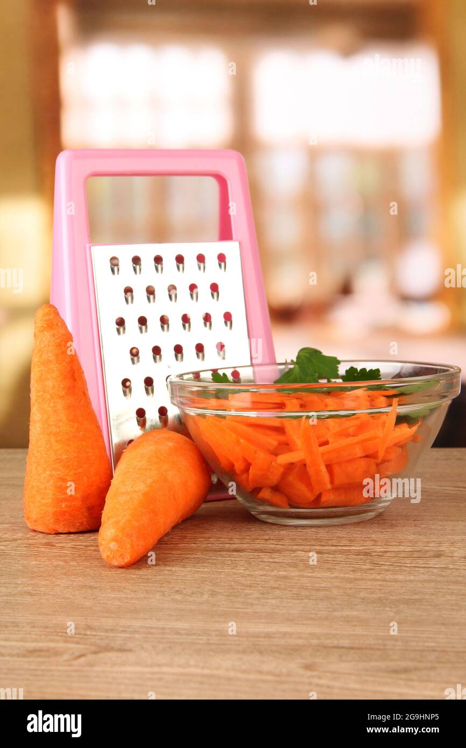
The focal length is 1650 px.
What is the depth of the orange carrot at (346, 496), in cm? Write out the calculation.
Edges: (319, 501), (368, 496)
True size ≈ 2.3 cm
Size in pixels = √((368 - 319)² + (501 - 496)²) = 49 px
Distance from the camera = focal length × true size / size in pixels = 1650 × 2.3 / 49 = 77.4 cm
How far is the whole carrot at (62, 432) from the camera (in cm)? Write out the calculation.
Edges: (53, 306), (39, 532)
True size ≈ 10.6 cm
Size in pixels = √((53 - 39)² + (532 - 306)²) = 226 px
Distance from the camera = focal length × true size / size in pixels = 1650 × 10.6 / 226 = 77.4 cm
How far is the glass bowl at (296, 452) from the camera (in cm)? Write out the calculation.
Edges: (168, 390), (460, 390)
True size ≈ 13.5 cm
Size in pixels = 460 - 168 = 292 px
Distance from the camera = focal length × true size / size in pixels = 1650 × 13.5 / 292 = 76.3 cm
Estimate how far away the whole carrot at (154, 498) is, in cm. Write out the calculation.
Edges: (99, 548), (203, 457)
True size ≈ 6.3 cm
Size in pixels = √((203 - 99)² + (548 - 457)²) = 138 px
Distance from the camera = focal length × true size / size in pixels = 1650 × 6.3 / 138 = 75.3 cm
